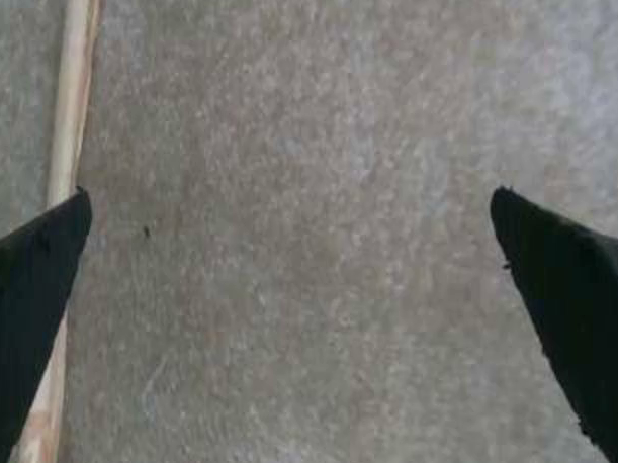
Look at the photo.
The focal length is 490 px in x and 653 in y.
From the camera, how far is pixel (594, 167)? (in cm)
=> 30.0 centimeters.
depth of the wooden stick at pixel (71, 90)
(in cm)
=> 25.5 centimeters.
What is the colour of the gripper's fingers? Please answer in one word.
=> Black
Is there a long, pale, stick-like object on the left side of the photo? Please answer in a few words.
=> Yes, there is.
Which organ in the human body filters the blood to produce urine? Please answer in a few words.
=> The kidney
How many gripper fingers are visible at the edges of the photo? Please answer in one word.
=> Two
